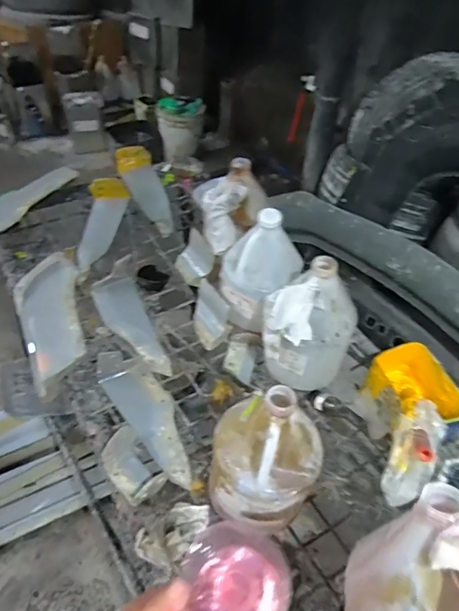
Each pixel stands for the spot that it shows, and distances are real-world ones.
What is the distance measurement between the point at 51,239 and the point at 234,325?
613mm

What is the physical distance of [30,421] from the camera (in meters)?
1.563

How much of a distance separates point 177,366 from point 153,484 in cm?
28.7

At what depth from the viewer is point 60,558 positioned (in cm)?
137.5

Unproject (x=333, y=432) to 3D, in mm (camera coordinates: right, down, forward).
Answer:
(201, 246, 884)

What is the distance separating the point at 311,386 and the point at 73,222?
2.718 feet

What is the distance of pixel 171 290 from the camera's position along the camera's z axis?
1089 mm

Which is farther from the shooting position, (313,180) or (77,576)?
(313,180)

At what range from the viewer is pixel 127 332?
3.369ft

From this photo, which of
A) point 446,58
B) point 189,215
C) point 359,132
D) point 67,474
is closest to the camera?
point 189,215

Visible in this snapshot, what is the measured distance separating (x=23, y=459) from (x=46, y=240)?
0.788m

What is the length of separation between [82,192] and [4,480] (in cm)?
97.8

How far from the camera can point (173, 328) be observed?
105.2cm

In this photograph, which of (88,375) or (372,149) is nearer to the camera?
(88,375)

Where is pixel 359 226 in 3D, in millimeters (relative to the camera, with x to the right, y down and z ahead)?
(481, -292, 1697)

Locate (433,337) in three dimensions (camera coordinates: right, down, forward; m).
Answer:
(0.727, 0.116, 1.624)

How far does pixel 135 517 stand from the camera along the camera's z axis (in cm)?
72.8

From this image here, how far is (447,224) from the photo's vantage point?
5.955 ft

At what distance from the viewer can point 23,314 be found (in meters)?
1.020

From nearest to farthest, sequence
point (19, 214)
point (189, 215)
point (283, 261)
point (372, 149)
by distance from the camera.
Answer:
point (283, 261) < point (19, 214) < point (189, 215) < point (372, 149)

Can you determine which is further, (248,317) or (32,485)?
(32,485)

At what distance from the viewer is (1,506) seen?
144.0 cm

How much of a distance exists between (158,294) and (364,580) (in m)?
0.780
